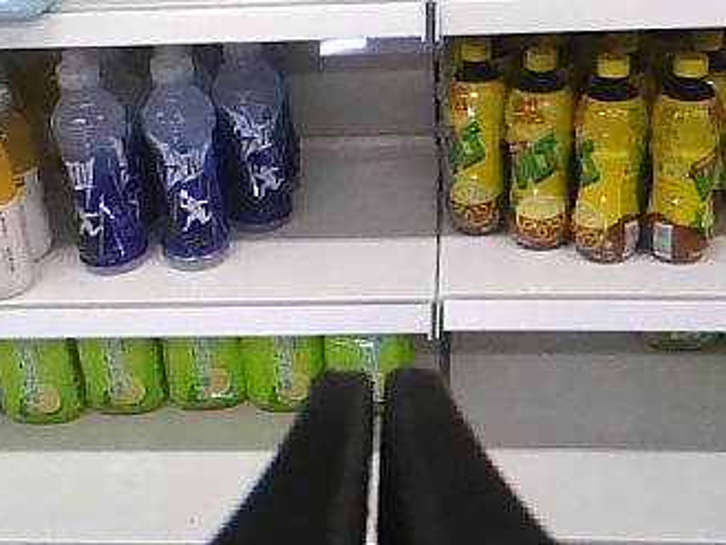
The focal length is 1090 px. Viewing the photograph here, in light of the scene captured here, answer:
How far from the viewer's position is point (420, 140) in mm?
1322

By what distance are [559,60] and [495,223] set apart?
19.1 cm

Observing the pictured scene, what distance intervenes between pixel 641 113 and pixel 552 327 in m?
0.215

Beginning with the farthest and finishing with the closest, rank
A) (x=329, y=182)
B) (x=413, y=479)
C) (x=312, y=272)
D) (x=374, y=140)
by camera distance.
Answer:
(x=374, y=140) > (x=329, y=182) > (x=312, y=272) > (x=413, y=479)

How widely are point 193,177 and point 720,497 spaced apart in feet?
2.065

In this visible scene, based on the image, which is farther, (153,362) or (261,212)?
(153,362)

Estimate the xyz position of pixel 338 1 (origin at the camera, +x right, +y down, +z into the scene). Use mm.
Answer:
(-21, -224, 888)

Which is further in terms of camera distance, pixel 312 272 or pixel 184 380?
pixel 184 380

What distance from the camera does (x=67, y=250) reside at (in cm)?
114.7

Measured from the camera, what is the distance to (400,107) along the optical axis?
131.7cm

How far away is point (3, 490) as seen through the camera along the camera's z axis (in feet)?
4.027

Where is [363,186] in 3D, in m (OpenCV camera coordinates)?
(-0.001, -0.097, 1.234)

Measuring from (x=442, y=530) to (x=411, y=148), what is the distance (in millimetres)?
1230

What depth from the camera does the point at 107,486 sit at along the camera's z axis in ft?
4.021

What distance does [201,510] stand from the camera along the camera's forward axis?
118.6 cm

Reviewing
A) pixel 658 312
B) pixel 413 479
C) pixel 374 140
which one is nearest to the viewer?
pixel 413 479

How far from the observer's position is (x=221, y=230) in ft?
3.648

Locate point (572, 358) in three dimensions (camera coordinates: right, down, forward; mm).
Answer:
(256, 105, 1352)

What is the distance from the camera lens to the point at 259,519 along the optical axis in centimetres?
8.8

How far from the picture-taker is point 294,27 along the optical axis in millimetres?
895

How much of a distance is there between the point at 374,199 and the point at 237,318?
0.237m

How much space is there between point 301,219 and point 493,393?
32.2cm

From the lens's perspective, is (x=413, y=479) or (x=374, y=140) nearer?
(x=413, y=479)
